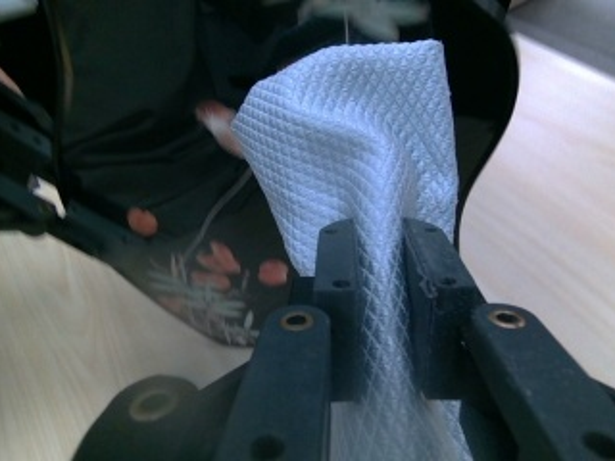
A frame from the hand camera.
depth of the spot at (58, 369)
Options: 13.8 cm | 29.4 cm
29.4 cm
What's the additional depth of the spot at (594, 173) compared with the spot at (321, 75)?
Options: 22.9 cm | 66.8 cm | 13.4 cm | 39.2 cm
22.9 cm
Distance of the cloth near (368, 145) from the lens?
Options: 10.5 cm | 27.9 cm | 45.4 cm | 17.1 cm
10.5 cm
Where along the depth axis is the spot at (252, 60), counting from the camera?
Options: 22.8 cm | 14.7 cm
14.7 cm
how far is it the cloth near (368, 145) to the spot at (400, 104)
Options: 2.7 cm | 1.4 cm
1.4 cm
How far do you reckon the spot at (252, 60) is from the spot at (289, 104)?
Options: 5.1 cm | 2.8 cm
5.1 cm
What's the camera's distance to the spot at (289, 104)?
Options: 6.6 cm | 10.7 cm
10.7 cm
